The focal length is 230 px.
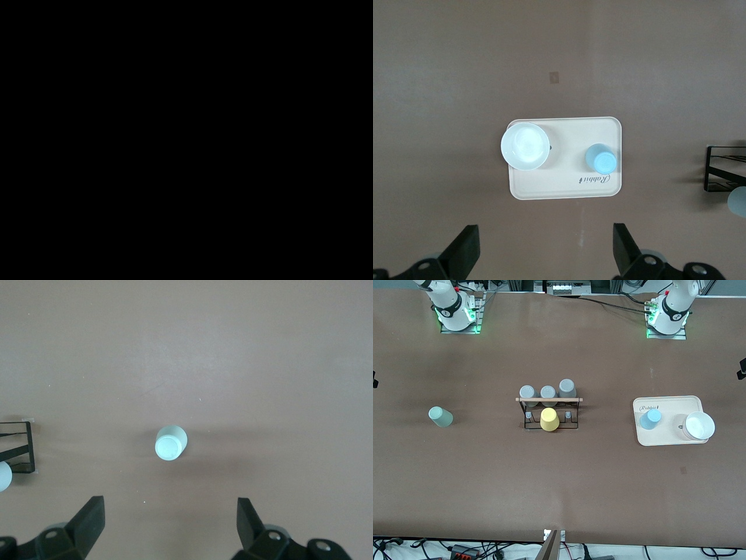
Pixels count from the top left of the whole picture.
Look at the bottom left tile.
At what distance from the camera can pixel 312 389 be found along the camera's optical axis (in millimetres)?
530

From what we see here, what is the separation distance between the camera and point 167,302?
0.514 m

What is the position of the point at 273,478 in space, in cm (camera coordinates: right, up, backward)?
(21.2, -14.4, -56.1)

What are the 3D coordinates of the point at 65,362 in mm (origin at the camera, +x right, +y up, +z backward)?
(-294, 140, -538)

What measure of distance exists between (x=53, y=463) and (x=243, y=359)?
0.540 metres

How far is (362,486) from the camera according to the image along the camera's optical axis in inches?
21.91

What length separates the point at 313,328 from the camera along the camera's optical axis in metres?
0.513

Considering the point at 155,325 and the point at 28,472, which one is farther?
the point at 28,472

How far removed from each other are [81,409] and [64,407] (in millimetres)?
44

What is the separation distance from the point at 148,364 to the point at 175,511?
1.228ft

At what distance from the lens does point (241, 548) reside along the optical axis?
58.6cm

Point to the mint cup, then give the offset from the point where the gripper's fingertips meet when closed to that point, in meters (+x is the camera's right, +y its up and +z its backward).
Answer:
[170,443], offset (-0.025, 0.013, -0.301)

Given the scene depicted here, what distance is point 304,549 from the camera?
102 mm

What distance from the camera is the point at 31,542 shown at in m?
0.106

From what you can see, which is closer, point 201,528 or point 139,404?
point 139,404

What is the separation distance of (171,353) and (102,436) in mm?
264

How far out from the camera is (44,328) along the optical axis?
0.529 metres
